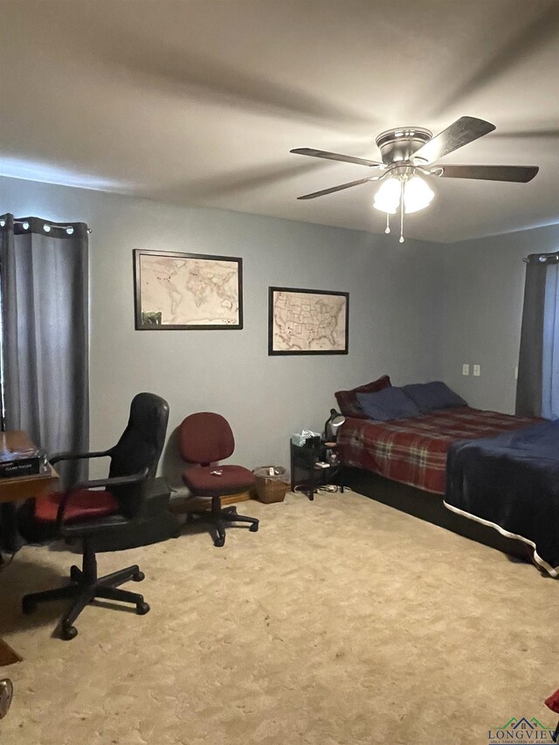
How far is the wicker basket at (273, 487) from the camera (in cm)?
400.8
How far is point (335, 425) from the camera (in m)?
4.46
